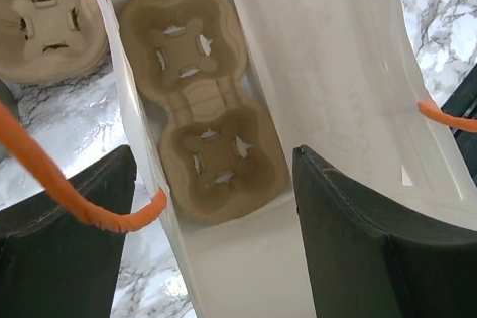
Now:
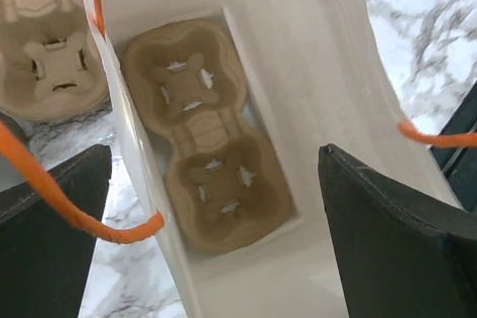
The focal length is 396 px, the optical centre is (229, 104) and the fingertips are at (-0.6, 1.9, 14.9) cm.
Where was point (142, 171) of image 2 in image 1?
[145, 147]
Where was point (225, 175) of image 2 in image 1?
[220, 145]
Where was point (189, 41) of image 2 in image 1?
[188, 5]
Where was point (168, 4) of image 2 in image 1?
out of view
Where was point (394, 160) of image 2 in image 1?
[407, 138]
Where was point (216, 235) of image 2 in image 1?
[209, 205]
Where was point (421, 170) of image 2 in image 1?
[437, 152]
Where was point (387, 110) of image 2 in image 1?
[408, 87]
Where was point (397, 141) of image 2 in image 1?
[414, 120]
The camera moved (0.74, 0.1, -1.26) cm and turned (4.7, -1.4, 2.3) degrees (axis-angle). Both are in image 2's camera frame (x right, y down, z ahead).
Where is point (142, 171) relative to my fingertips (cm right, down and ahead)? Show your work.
In image 1: (145, 147)
Lens distortion: small
Corrected for the turn = (145, 147) rotated by (-4.7, 1.4, -2.3) degrees = (157, 183)
Parallax in x = 157 - 142 = 15 px
Pixels from centre = 157 - 229 = -72 px
Depth = (focal length * move right - pixels from centre * move ahead) / parallax = (396 * 0.74 - (-72) * (-1.26)) / 15 = (293.04 - 90.72) / 15 = 202.32 / 15 = 13.5 cm
Right of the camera = (x - centre x) * depth / focal length = (142 - 229) * 13.5 / 396 = -3.0 cm
Down from the camera = (y - centre y) * depth / focal length = (171 - 104) * 13.5 / 396 = 2.3 cm
Offset = (right, down, depth) - fingertips = (-3.0, 2.3, 13.5) - (-0.6, 1.9, 14.9) = (-2.4, 0.4, -1.4) cm
Would the fingertips close on that exact spot? maybe
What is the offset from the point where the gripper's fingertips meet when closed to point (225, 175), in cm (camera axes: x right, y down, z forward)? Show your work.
In image 1: (220, 145)
Lens distortion: small
Corrected for the turn = (220, 145) rotated by (-4.7, 1.4, -2.3) degrees = (232, 178)
Parallax in x = 232 - 225 = 7 px, too small to triangulate
Depth ≈ 38.5 cm
Right of the camera = (x - centre x) * depth / focal length = (225 - 229) * 38.5 / 396 = -0.4 cm
Down from the camera = (y - centre y) * depth / focal length = (175 - 104) * 38.5 / 396 = 6.9 cm
Offset = (right, down, depth) - fingertips = (-0.4, 6.9, 38.5) - (-0.6, 1.9, 14.9) = (0.2, 5.0, 23.6) cm
Would the fingertips close on that exact spot? no
